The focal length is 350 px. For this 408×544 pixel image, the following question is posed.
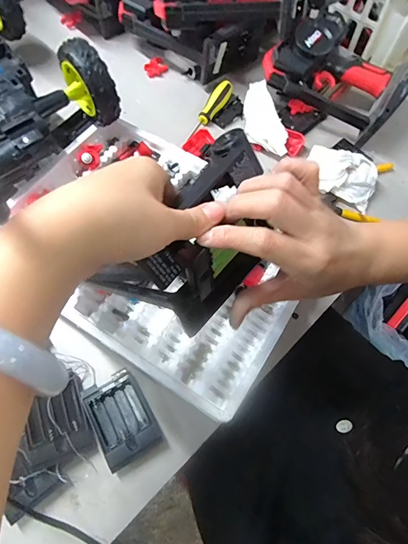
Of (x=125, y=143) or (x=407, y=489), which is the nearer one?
(x=407, y=489)

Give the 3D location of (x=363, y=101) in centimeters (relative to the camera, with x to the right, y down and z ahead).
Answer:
(24.5, -26.2, 53.4)

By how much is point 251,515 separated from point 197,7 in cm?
64.0

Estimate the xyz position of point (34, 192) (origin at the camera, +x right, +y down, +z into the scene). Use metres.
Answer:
(-0.210, -0.099, 0.430)

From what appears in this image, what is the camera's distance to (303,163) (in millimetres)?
239

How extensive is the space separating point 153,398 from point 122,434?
0.145 feet

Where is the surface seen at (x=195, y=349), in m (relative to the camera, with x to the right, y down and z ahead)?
(-0.009, 0.084, 0.376)

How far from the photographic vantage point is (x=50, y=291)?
0.15 m

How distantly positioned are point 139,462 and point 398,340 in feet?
1.60

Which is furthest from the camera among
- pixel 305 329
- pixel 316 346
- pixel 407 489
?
pixel 316 346

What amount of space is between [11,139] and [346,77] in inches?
18.14

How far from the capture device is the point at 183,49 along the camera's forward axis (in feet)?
1.72

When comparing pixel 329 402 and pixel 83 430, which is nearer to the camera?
pixel 83 430

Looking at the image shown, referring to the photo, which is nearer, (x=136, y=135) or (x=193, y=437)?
(x=193, y=437)

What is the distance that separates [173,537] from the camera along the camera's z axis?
90.0 cm

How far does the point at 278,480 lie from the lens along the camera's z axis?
1.294ft

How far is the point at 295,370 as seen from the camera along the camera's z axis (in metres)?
0.44

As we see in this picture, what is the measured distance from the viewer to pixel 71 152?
1.477 feet

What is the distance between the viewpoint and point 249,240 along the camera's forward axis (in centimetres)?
22.2

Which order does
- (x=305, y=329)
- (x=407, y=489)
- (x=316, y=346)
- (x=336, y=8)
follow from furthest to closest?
(x=336, y=8) > (x=316, y=346) > (x=305, y=329) > (x=407, y=489)

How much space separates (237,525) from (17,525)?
9.74 inches

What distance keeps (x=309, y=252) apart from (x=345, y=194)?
11.02 inches

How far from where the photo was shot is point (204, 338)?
38.1cm
